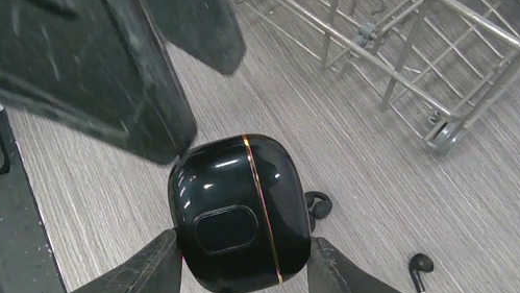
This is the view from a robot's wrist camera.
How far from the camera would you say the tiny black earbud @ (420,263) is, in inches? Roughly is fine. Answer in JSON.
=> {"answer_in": 13}
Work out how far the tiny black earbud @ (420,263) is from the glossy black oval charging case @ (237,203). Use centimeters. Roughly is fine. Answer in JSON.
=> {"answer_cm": 24}
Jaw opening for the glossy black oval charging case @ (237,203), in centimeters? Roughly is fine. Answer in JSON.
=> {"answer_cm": 4}
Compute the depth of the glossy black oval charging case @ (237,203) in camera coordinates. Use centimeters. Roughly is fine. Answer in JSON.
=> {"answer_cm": 13}
